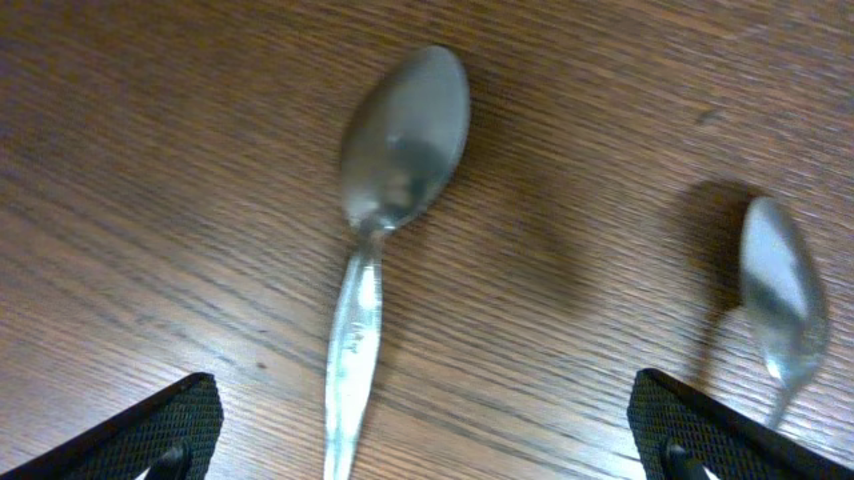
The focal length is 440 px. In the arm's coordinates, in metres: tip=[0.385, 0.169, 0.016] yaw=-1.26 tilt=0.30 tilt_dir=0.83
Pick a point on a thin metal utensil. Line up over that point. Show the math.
Thin metal utensil: pixel (783, 306)
Going straight down, the gripper lands at: (438, 344)
Offset right in the picture ≈ 0.079 m
Offset up in the picture ≈ 0.019 m
Picture right, in the arm's axes = (cos(yaw), sin(yaw)) = (cos(-1.26), sin(-1.26)) = (0.306, -0.952)
Picture up, in the arm's axes = (-sin(yaw), cos(yaw)) = (0.952, 0.306)
Move = offset right × picture right + offset up × picture up = 0.079 × (0.306, -0.952) + 0.019 × (0.952, 0.306) = (0.042, -0.069) m
New position = tip + move = (0.385, 0.169) + (0.042, -0.069) = (0.427, 0.100) m
Length of the move = √(0.042² + (-0.069)²) = 0.081 m
Lined up already (within 0.02 m)? 0.081 ≥ 0.02, so no
